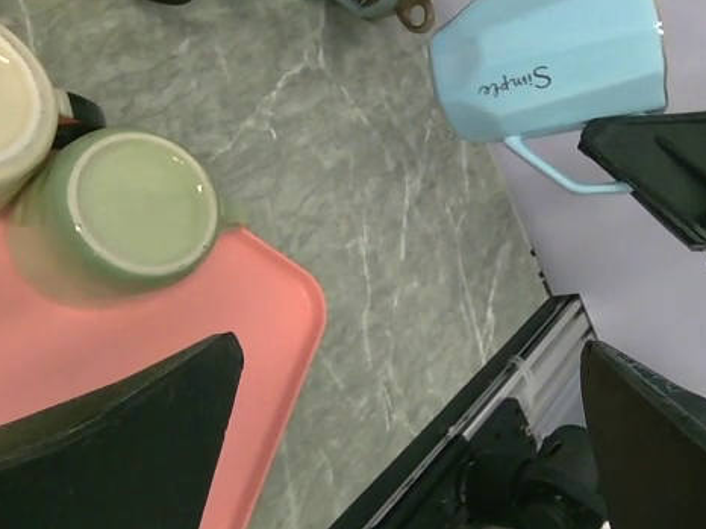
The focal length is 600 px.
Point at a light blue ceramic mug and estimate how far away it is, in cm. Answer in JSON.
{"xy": [556, 52], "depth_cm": 27.0}
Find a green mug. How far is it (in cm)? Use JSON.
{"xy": [118, 219], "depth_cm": 27.9}
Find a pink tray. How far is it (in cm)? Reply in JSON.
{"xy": [24, 352], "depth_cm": 31.8}
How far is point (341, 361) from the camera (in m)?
0.473
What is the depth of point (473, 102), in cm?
29.5
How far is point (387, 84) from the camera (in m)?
0.557
